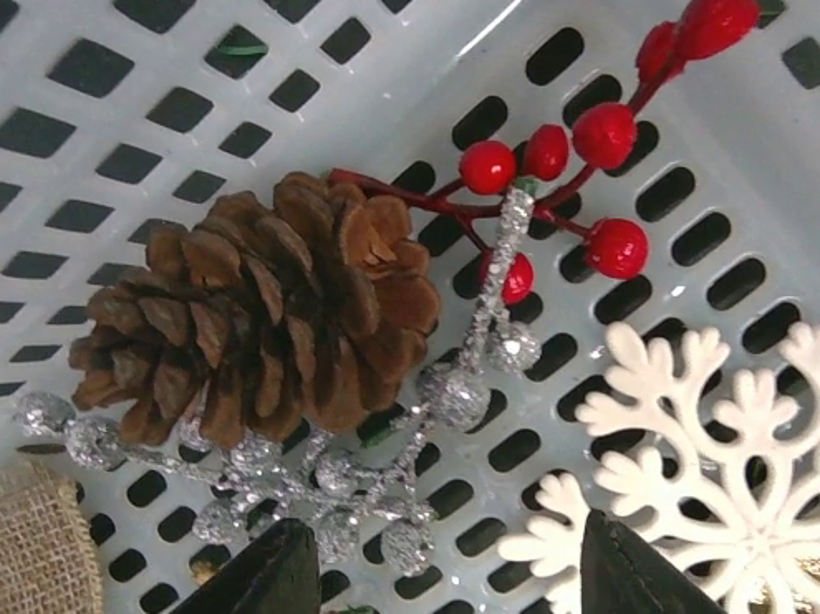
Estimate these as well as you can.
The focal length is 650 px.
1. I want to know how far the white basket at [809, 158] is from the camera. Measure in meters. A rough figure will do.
0.09
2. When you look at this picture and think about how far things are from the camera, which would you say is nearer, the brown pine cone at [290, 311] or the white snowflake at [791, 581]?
brown pine cone
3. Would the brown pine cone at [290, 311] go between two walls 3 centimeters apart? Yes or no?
no
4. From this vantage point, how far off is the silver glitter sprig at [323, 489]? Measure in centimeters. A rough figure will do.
12
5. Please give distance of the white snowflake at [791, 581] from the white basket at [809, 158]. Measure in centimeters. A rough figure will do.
7
